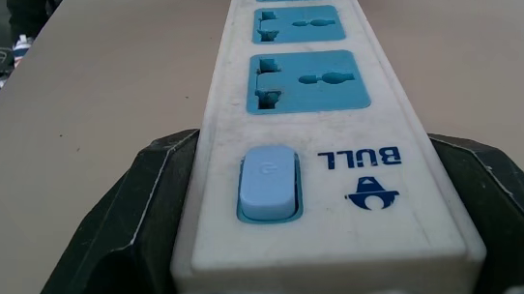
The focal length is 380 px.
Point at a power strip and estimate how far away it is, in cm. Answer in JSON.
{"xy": [322, 203], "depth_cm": 7.2}
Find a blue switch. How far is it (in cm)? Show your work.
Pixel: (267, 198)
Endpoints: (240, 183), (296, 183)
Apparent span = 296 - 240 = 56 px
Real span: about 1.1 cm
Distance from the camera = focal length * real span / apparent span = 380 * 1.1 / 56 = 7.5 cm
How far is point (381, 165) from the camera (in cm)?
7.7
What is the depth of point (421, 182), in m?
0.07
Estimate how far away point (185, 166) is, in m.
0.08
